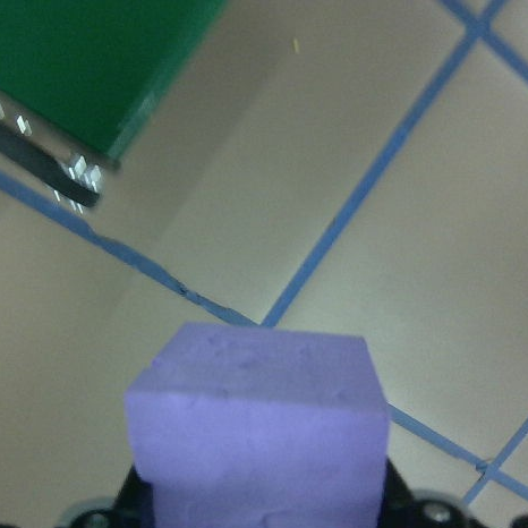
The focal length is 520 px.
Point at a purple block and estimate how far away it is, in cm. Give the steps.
Pixel: (260, 431)
Opposite edges: (128, 433), (389, 433)
Size in pixels = 389 - 128 = 261 px
Actual size ≈ 5.8 cm
Distance from the camera = focal length · actual size / size in pixels = 520 · 5.8 / 261 = 11.6 cm
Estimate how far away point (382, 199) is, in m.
0.35
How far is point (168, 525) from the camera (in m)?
0.13
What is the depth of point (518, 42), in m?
0.33
